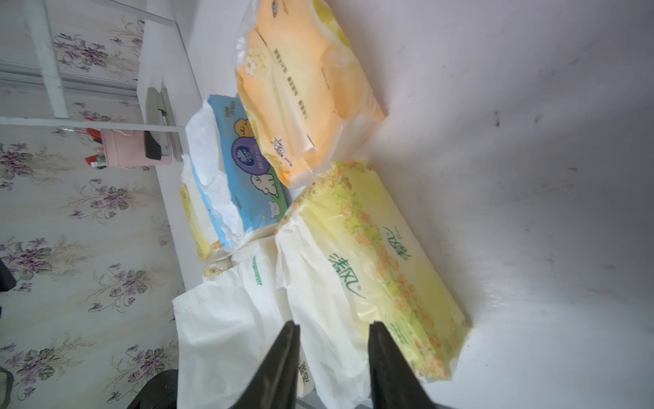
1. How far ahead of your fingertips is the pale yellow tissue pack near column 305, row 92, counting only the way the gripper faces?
11.7 cm
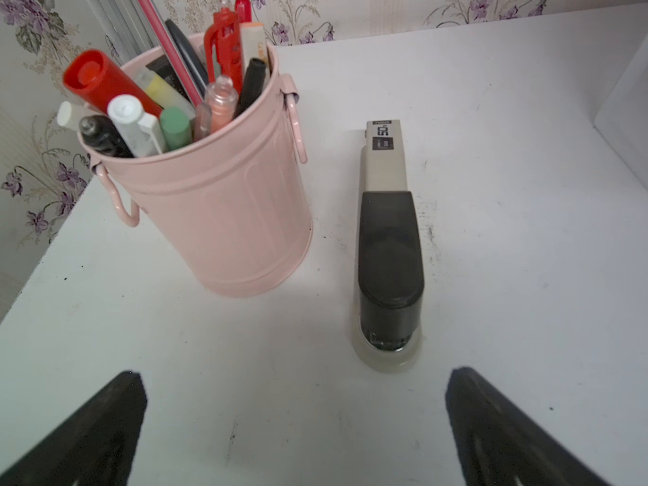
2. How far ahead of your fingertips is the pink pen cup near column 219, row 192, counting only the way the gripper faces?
6.1 cm
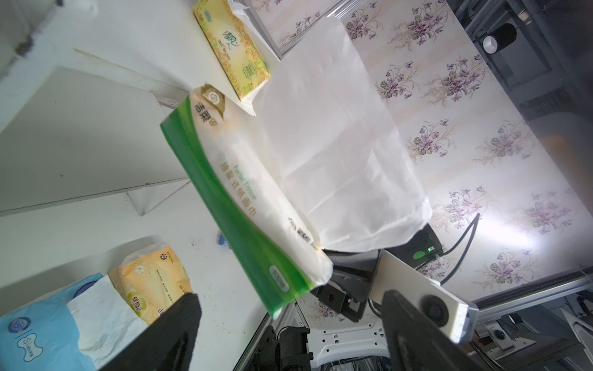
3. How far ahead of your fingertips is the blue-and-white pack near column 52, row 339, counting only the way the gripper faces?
6.6 cm
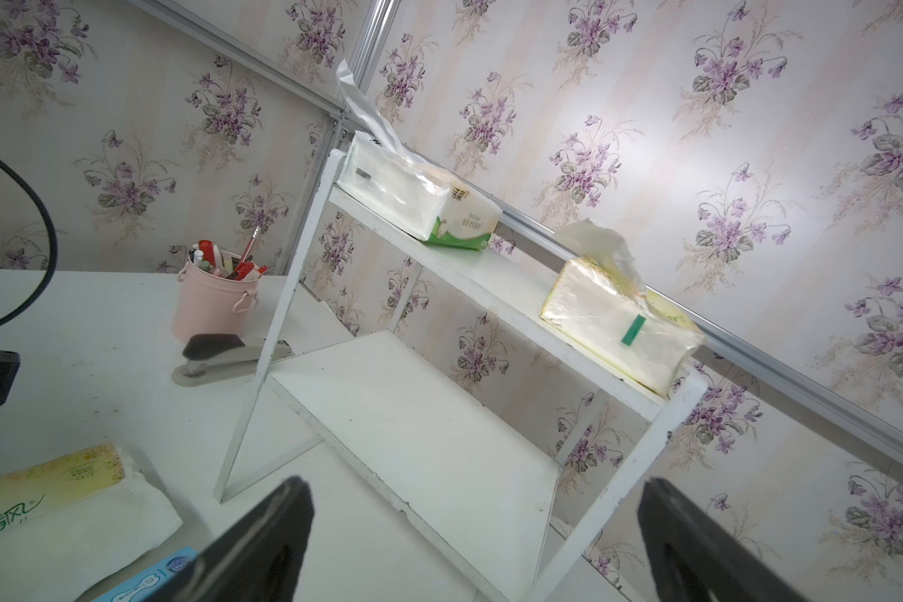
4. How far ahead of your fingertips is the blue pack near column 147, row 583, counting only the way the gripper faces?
6.7 cm
